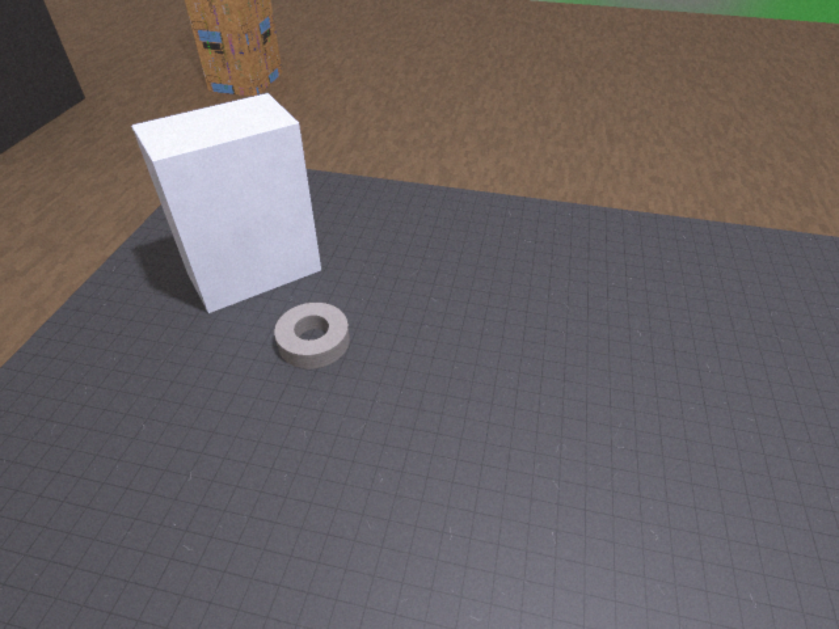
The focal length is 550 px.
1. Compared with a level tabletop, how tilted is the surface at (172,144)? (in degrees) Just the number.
0
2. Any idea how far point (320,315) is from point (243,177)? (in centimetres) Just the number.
13.9
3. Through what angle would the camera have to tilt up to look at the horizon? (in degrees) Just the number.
45
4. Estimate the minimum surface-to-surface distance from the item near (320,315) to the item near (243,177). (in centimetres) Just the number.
5.6
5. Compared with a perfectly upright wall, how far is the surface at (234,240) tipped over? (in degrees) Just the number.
0
